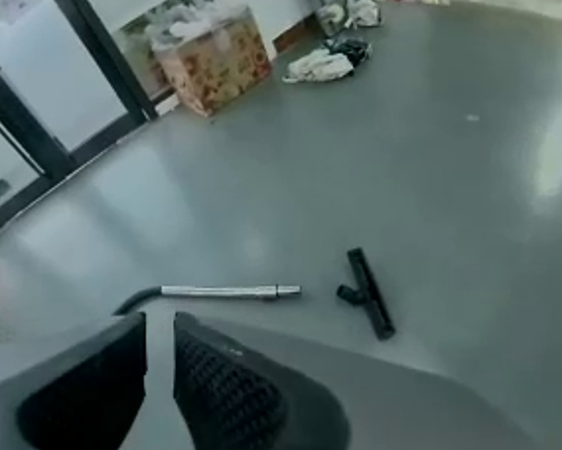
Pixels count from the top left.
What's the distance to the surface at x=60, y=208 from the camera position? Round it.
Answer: 157 cm.
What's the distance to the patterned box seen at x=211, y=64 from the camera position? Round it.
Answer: 162 cm.
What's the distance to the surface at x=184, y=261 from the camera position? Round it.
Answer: 115 cm.
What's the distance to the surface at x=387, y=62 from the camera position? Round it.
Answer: 168 cm.
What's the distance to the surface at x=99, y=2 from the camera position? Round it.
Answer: 130 cm.
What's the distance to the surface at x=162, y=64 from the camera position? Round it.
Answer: 167 cm.
